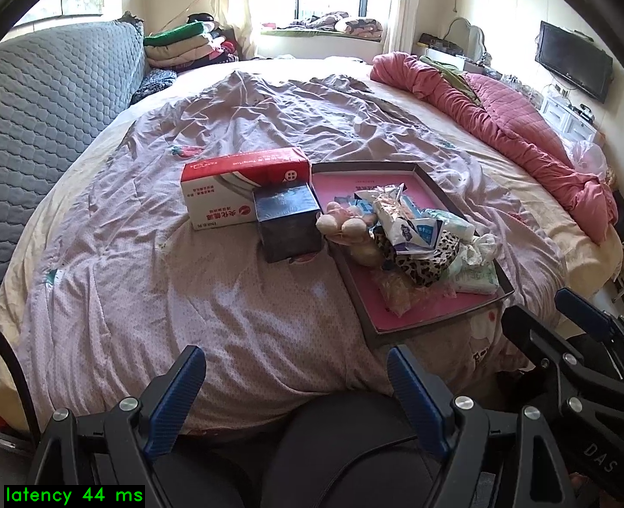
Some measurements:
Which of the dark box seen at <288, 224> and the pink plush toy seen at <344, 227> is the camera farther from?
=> the dark box
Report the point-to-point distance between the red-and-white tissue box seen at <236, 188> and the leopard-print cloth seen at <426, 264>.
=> around 253 millimetres
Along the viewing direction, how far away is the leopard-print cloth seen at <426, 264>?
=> around 252 millimetres
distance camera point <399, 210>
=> around 268 millimetres
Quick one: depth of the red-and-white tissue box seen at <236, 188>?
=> around 339 millimetres
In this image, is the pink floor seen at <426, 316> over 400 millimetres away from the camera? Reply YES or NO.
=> NO
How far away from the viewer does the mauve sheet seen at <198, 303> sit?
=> around 280 millimetres
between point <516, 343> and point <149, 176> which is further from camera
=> point <149, 176>
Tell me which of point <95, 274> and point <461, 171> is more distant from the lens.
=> point <461, 171>
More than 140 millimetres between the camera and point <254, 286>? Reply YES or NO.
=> YES
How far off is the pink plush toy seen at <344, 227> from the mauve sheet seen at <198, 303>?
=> around 184 millimetres
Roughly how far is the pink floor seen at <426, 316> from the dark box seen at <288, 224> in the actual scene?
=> around 194 millimetres
